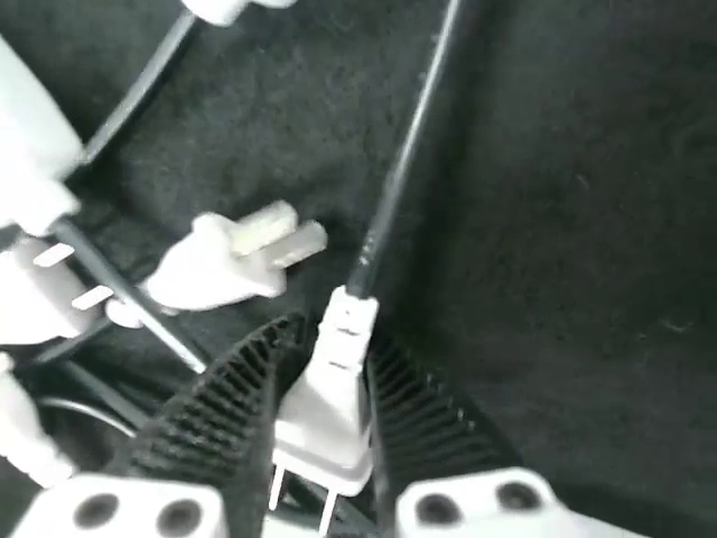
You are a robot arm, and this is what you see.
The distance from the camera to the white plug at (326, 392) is 0.110 m.
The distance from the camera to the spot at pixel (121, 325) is 0.129 m.
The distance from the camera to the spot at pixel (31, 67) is 0.111 m.
